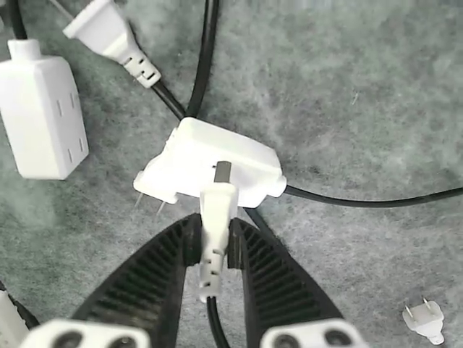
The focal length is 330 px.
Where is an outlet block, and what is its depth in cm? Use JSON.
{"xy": [40, 116], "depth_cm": 13.2}
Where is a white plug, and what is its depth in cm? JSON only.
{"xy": [217, 199], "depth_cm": 12.8}
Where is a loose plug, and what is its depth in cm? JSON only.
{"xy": [105, 29], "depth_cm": 13.1}
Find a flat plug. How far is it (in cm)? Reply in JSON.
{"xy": [223, 174], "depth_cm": 13.5}
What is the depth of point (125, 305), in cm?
8.3
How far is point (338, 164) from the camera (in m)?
0.171
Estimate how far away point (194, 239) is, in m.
0.120
